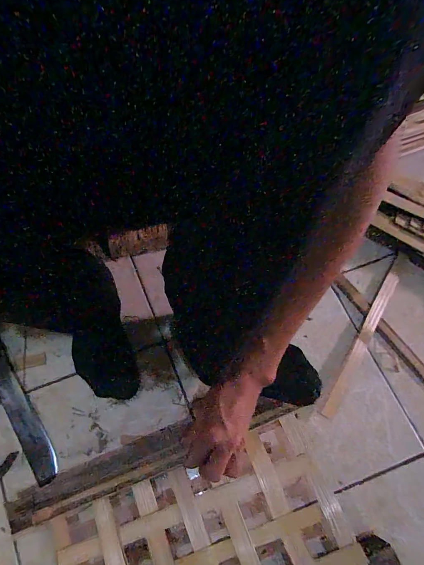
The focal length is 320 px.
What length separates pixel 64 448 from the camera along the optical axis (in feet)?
1.380

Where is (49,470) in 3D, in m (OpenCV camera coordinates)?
(-0.238, 0.277, 0.403)

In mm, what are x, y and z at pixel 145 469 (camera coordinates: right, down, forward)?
(-88, 249, 378)

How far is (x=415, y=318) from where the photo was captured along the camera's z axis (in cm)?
55.0

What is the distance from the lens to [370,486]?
1.457ft

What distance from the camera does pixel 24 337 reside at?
1.549 feet

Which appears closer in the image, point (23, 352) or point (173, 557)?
point (173, 557)

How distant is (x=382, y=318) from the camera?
552 millimetres

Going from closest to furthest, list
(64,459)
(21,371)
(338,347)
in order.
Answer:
(64,459) < (21,371) < (338,347)

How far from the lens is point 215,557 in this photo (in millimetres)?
329

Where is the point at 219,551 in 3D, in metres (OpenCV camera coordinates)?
(0.009, 0.320, 0.332)

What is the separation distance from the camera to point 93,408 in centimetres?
45.0

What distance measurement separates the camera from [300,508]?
0.360 meters

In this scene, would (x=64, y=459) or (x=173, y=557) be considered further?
(x=64, y=459)

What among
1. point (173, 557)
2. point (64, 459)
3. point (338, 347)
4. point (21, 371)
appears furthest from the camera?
point (338, 347)

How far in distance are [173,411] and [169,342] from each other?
10.9 centimetres

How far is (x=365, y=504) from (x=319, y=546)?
0.447ft

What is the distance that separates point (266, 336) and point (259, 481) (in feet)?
0.612

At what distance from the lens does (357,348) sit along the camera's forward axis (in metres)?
0.530

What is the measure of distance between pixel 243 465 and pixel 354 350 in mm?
264

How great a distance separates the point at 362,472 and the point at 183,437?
266 mm

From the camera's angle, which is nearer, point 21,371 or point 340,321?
point 21,371

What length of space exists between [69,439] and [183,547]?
8.67 inches
